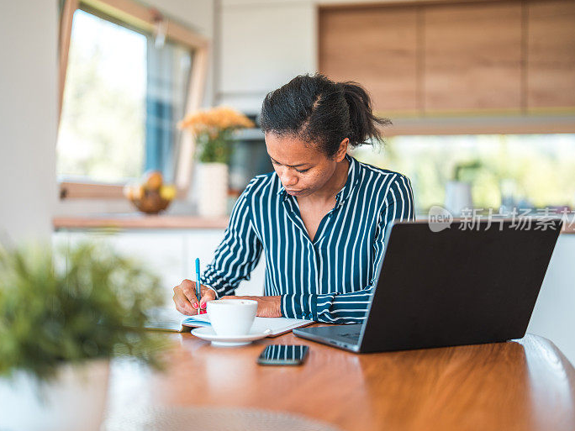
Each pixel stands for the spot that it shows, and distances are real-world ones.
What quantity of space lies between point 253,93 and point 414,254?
11.6ft

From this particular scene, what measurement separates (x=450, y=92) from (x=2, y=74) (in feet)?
9.20

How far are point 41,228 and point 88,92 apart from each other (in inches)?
33.8

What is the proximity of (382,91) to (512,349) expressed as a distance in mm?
3445

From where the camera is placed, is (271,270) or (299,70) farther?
(299,70)

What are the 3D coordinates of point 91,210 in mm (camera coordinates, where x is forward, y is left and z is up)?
(3255, 932, 24)

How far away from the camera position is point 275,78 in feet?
14.3

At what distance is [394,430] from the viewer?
28.5 inches

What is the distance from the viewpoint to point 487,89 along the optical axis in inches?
171

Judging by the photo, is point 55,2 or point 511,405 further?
point 55,2

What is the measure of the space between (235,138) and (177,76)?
513 mm

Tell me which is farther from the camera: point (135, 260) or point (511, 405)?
point (511, 405)

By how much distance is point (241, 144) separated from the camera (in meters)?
4.49

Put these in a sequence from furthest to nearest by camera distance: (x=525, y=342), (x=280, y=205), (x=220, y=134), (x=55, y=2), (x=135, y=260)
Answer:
(x=220, y=134) > (x=55, y=2) > (x=280, y=205) > (x=525, y=342) > (x=135, y=260)

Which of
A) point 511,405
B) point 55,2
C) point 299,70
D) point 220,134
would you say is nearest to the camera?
point 511,405

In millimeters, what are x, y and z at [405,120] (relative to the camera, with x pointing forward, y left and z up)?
(4557, -779, 627)

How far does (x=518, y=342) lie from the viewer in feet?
4.01

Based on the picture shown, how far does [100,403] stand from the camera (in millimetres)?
608

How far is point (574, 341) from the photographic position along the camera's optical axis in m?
2.42

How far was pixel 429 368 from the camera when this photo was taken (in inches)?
39.4

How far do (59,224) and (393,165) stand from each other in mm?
2482

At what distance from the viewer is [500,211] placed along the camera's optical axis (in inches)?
104

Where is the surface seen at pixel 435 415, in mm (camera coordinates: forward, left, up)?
(782, -167, -227)
